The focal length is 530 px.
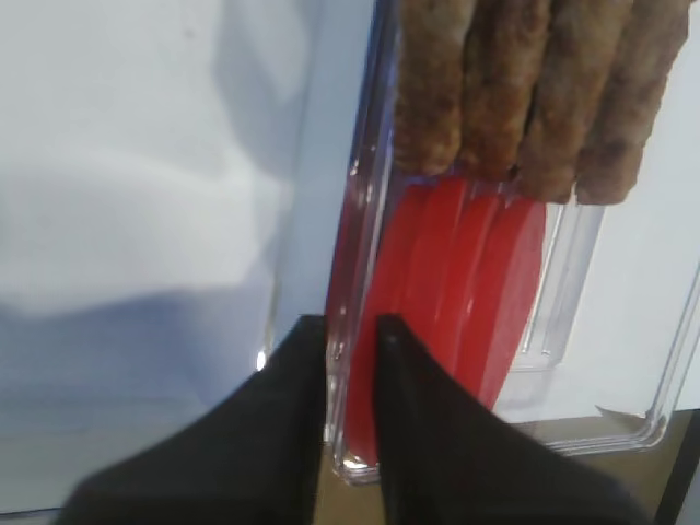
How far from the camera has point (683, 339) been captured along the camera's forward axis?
27.2cm

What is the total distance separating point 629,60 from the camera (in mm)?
125

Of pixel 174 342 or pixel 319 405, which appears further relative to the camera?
pixel 174 342

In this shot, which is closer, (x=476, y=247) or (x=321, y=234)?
(x=476, y=247)

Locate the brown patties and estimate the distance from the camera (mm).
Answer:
[525, 86], 114 mm

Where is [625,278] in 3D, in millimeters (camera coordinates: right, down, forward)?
(122, 14, 242)

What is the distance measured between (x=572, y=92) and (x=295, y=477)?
100mm

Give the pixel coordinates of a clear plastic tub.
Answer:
[613, 427]

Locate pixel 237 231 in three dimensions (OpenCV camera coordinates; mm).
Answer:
(-36, -5, 166)

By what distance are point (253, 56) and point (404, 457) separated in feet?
0.395

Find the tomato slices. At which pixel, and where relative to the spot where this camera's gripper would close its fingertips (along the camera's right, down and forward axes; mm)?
[461,286], offset (28, -15, 13)

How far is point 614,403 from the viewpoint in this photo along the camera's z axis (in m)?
0.267

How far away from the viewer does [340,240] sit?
6.87 inches

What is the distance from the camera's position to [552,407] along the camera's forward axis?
251mm

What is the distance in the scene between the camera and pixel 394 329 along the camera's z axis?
10.9 centimetres

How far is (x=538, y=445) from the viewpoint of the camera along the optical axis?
0.067m

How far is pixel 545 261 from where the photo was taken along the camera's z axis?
0.722 feet

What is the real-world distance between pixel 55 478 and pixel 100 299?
5.7cm

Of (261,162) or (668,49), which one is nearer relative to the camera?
(668,49)

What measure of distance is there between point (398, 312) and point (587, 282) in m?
0.140
